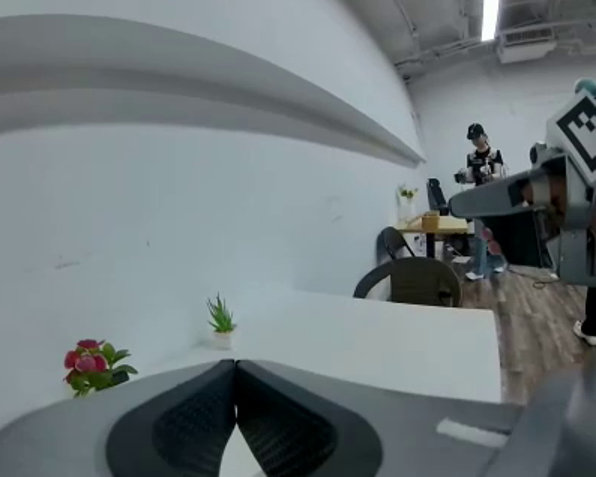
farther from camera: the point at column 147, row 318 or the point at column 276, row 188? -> The point at column 276, row 188 sits farther back.
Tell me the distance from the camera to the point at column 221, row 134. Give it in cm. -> That's 61.7 cm.
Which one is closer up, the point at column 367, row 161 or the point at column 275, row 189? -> The closer one is the point at column 275, row 189.
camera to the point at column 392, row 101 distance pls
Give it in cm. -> Roughly 210.2 cm.
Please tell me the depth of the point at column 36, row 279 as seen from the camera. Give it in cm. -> The depth is 23.1 cm.
